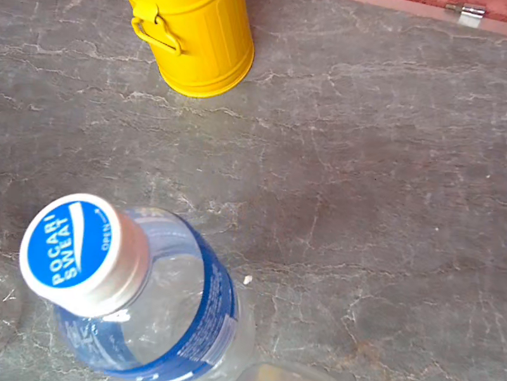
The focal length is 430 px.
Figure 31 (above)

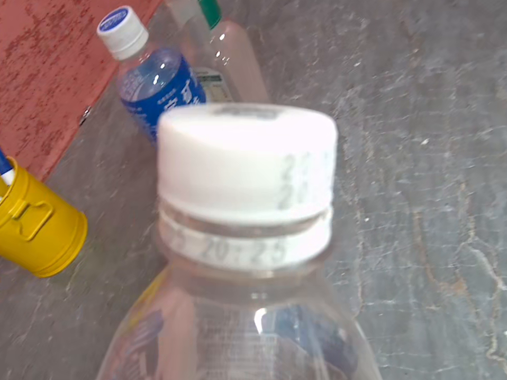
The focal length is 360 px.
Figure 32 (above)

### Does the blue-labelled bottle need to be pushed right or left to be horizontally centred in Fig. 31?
Right

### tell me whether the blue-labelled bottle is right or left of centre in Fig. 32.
Left

